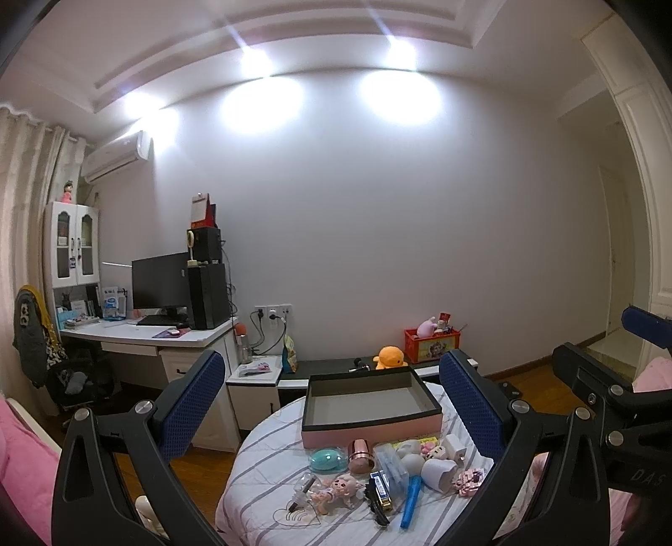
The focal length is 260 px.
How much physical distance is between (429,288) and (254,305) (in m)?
1.17

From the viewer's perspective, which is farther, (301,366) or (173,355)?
(301,366)

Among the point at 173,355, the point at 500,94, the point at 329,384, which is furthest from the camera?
the point at 500,94

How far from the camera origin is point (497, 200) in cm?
161.6

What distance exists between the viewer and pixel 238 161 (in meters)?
1.60

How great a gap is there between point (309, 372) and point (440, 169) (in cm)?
162.2

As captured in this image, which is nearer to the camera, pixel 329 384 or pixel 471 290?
pixel 329 384

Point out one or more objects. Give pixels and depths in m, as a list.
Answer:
- striped cloth (261, 470): 0.352 m
- teal dome (325, 458): 0.364 m
- tower PC (167, 294): 1.477 m
- orange plush (390, 357): 1.369 m
- red crate (430, 344): 1.442 m
- copper cup (360, 452): 0.364 m

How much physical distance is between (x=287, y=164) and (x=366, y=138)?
1.886 feet

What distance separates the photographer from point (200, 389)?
0.09 metres

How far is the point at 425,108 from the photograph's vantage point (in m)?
1.58

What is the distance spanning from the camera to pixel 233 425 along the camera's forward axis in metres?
1.26

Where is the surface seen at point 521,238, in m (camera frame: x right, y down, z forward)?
(1.518, -0.302, 1.632)

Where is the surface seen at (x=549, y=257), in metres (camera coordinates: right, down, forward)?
(1.907, -0.166, 1.640)

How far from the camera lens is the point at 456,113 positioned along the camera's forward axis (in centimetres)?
157.8

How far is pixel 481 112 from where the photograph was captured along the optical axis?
1.57 m

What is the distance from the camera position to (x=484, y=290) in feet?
5.41

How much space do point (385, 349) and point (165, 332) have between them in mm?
1281
